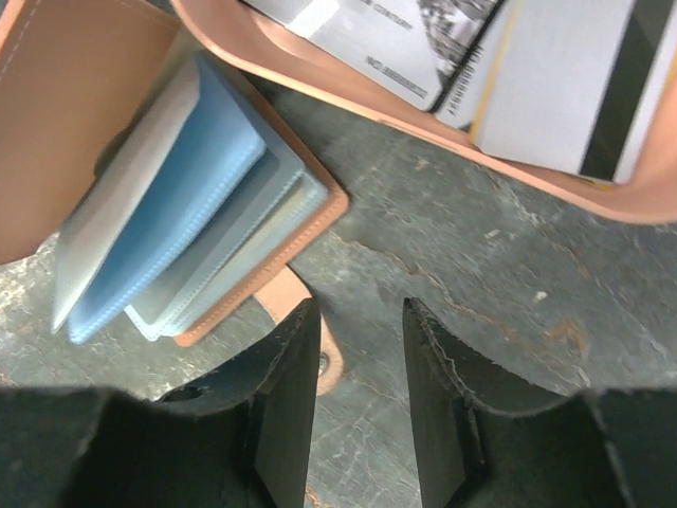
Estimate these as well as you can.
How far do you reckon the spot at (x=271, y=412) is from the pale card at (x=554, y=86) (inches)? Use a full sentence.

The actual distance between the spot at (x=271, y=412) and the pale card at (x=554, y=86) is close to 5.7 inches.

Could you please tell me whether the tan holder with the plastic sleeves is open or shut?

It is open, with its sleeves fanned out.

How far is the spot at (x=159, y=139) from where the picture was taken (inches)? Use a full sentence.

Measured from the camera, the spot at (x=159, y=139) is 6.2 inches away.

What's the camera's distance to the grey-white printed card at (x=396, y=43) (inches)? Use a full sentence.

The photo places the grey-white printed card at (x=396, y=43) at a depth of 6.3 inches.

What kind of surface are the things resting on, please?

They are resting on a grey, stone-like surface with rusty brown veins.

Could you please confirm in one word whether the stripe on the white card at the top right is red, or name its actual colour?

Black

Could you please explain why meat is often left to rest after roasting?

Resting lets the juices settle back through the meat so that fewer run out when it is carved.

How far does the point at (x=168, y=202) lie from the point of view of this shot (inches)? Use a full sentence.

The distance between the camera and the point at (x=168, y=202) comes out to 6.1 inches.

